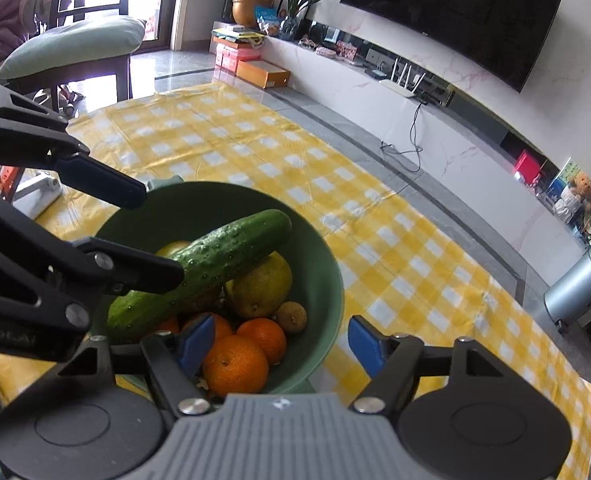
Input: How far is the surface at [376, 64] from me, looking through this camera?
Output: 64.0in
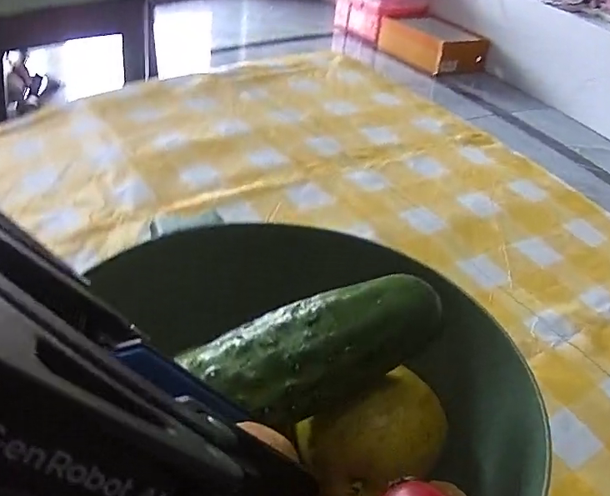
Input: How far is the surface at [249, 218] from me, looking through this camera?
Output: 16.8in
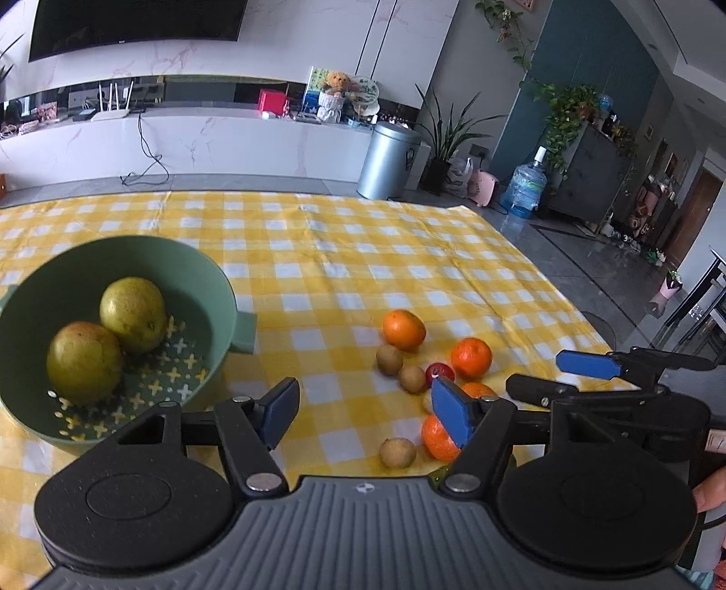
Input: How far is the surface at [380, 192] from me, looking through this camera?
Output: 65.9in
